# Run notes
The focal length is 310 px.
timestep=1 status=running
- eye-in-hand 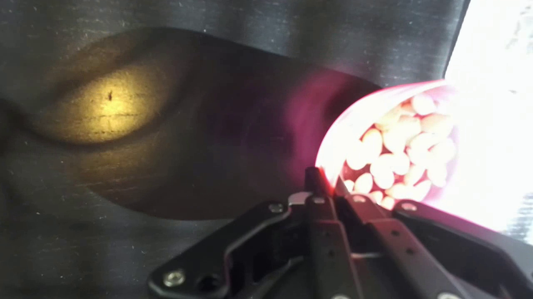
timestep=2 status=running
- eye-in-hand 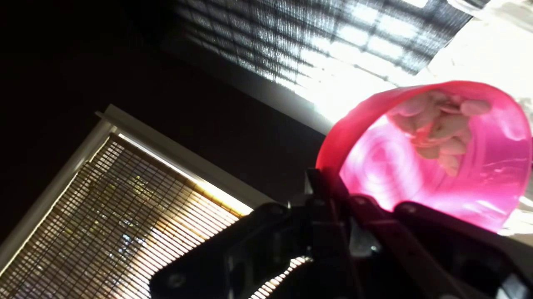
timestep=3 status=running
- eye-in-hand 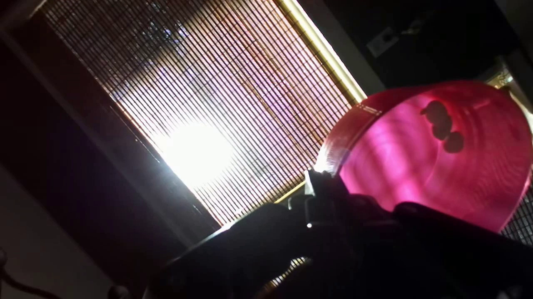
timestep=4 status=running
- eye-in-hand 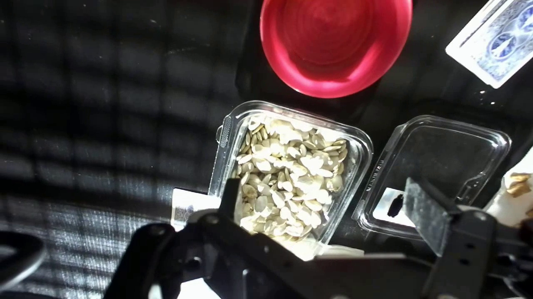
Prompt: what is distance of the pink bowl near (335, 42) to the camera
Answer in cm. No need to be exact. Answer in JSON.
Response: {"value_cm": 28}

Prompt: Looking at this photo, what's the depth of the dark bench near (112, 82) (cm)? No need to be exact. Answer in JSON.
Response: {"value_cm": 33}

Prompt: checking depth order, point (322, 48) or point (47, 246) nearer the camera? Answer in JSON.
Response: {"value": "point (322, 48)"}

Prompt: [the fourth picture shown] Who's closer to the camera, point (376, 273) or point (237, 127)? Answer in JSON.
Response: {"value": "point (376, 273)"}

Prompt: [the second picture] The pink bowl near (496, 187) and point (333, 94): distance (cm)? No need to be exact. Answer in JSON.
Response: {"value_cm": 47}

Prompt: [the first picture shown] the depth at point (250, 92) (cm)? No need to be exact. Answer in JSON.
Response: {"value_cm": 18}

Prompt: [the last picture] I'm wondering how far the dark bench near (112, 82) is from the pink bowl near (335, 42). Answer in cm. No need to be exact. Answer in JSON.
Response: {"value_cm": 23}

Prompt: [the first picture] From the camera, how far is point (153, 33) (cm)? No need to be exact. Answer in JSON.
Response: {"value_cm": 16}

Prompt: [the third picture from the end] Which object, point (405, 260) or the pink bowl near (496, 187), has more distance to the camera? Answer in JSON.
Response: {"value": "pink bowl near (496, 187)"}

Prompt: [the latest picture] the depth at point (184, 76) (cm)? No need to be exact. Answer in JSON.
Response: {"value_cm": 32}

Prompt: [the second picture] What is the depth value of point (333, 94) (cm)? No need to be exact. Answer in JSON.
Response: {"value_cm": 63}

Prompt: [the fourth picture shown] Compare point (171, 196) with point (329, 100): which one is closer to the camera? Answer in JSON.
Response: {"value": "point (329, 100)"}

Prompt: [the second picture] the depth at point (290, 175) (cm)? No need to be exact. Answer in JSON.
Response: {"value_cm": 128}

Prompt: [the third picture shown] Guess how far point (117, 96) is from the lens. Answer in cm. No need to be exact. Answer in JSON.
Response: {"value_cm": 138}

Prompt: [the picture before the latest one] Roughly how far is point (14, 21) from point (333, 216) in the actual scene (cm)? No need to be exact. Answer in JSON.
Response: {"value_cm": 179}

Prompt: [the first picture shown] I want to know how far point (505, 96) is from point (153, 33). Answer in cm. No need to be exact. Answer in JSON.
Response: {"value_cm": 22}

